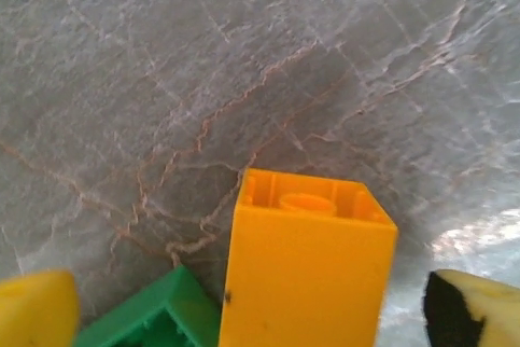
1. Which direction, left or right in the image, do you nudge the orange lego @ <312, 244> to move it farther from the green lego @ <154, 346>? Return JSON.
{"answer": "right"}
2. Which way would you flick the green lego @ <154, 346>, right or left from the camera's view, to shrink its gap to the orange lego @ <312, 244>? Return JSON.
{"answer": "right"}
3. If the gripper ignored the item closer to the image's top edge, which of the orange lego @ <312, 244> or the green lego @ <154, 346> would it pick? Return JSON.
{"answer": "the green lego"}
